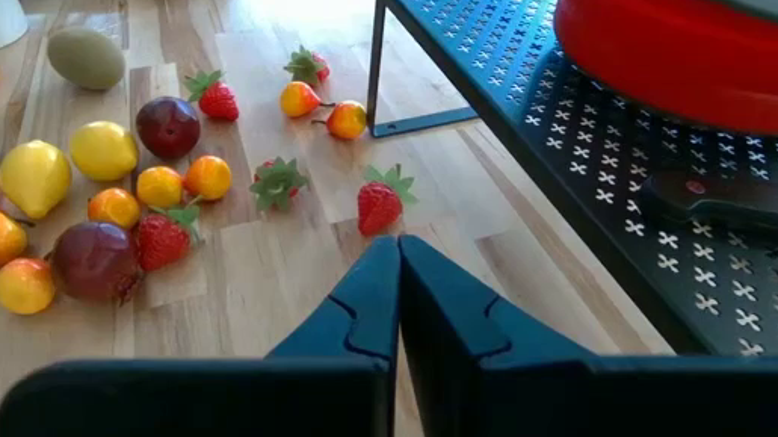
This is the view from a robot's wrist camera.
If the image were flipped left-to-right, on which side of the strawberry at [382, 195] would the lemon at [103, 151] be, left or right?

Right.

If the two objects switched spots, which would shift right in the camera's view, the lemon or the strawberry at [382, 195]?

The lemon.

